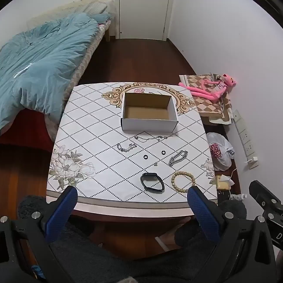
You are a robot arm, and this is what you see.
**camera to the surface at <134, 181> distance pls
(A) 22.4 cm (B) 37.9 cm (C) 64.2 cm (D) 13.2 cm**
(B) 37.9 cm

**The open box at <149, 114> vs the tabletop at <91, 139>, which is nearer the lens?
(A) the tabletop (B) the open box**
(A) the tabletop

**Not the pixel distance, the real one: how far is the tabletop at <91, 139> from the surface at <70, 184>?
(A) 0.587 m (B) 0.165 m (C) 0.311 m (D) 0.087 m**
(B) 0.165 m

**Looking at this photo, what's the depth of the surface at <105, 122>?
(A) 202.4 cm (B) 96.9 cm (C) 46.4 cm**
(C) 46.4 cm

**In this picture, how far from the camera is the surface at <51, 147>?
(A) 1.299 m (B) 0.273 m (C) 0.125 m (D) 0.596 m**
(D) 0.596 m

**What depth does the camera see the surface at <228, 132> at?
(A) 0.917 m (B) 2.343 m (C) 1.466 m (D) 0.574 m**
(A) 0.917 m

